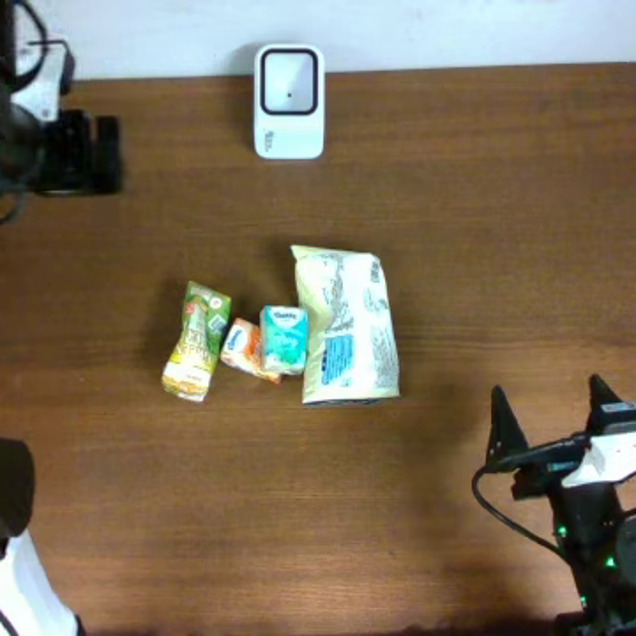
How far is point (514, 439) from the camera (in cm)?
70.7
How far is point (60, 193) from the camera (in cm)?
67.1
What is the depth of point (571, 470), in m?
0.695
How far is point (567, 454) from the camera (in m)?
0.700
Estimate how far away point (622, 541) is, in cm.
60.2
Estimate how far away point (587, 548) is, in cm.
67.5
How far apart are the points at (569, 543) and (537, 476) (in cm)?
6.4
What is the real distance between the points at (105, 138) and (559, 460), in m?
0.475
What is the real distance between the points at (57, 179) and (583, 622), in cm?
55.9
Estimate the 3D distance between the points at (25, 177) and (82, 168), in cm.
4.6
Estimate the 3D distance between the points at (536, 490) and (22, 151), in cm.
52.0
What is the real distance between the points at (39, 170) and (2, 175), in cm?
3.1
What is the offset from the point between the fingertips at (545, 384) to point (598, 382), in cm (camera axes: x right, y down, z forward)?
4.8, -0.2, -0.8
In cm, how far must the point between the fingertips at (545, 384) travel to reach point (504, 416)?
7.1
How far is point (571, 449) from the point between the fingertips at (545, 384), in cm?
8.6
